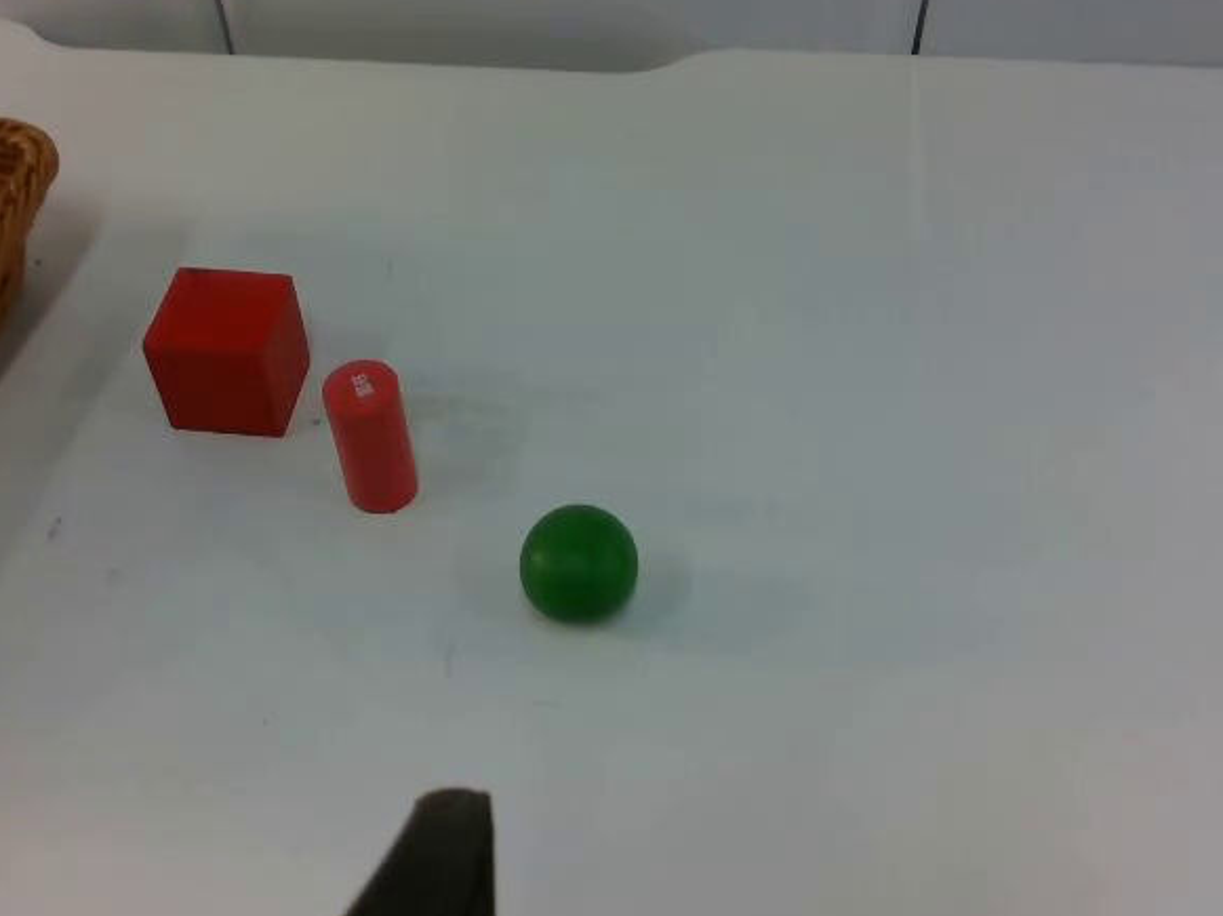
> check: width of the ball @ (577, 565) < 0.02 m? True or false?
False
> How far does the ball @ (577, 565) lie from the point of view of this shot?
Approx. 44.4 cm
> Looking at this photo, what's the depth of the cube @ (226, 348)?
Approx. 49.9 cm
